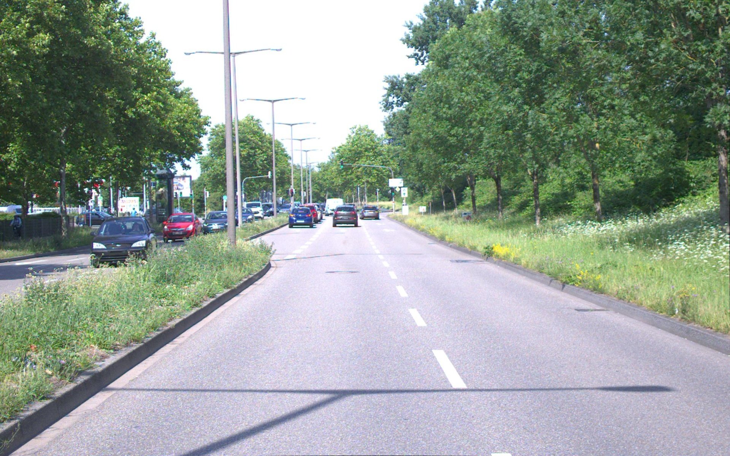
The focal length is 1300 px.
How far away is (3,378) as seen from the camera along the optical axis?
9852mm

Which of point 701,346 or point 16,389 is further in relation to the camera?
point 701,346

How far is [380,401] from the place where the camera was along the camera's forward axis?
10521mm

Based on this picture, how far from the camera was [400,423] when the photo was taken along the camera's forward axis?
9402mm

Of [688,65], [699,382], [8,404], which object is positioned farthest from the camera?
[688,65]

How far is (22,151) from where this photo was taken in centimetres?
6829

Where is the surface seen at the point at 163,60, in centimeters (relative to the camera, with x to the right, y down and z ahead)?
(-1037, -840, 6772)

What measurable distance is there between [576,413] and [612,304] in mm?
11054

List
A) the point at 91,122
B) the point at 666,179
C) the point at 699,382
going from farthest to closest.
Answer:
the point at 91,122, the point at 666,179, the point at 699,382

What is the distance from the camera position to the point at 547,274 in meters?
28.5

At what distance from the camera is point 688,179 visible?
4584 centimetres

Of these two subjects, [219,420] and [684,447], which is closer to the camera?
[684,447]

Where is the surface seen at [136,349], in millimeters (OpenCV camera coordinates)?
(-2247, 1245, 12962)

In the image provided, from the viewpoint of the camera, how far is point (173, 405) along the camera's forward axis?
33.9ft

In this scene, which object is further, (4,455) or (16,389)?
(16,389)

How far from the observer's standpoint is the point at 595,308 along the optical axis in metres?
20.6

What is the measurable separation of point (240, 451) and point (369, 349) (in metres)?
6.27

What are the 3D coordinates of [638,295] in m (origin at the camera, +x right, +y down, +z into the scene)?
(4.20, 1.10, 19.85)

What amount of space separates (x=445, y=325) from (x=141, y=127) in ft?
179

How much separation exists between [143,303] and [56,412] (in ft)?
19.6

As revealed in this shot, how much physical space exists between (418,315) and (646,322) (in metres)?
3.28

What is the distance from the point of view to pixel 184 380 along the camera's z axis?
1178cm

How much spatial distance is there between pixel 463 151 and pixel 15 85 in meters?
28.8
